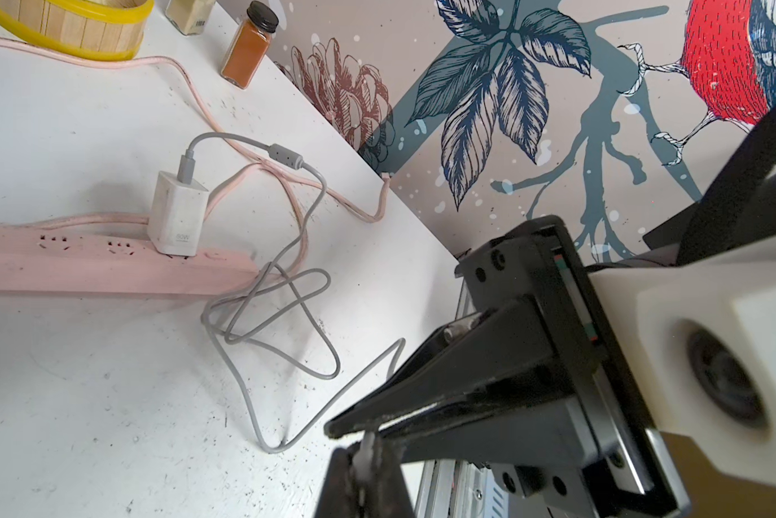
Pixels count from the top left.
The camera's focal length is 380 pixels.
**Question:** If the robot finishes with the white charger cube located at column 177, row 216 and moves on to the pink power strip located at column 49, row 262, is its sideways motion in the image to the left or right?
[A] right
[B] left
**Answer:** B

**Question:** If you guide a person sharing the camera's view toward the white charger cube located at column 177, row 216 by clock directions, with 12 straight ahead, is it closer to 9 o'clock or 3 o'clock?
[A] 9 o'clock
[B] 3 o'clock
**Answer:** A

